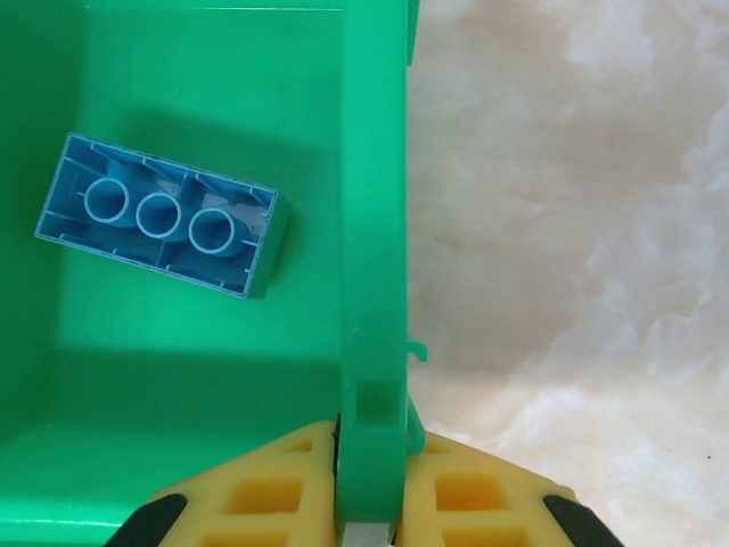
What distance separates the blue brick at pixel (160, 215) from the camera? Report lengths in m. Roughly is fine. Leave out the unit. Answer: 0.13
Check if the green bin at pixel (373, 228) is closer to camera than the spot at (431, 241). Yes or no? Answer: yes
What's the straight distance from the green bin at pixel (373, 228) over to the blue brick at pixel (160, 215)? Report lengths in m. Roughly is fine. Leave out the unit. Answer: 0.09
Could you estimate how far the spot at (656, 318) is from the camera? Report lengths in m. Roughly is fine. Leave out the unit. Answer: 0.14
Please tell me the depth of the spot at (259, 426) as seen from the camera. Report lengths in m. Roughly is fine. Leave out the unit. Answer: 0.14
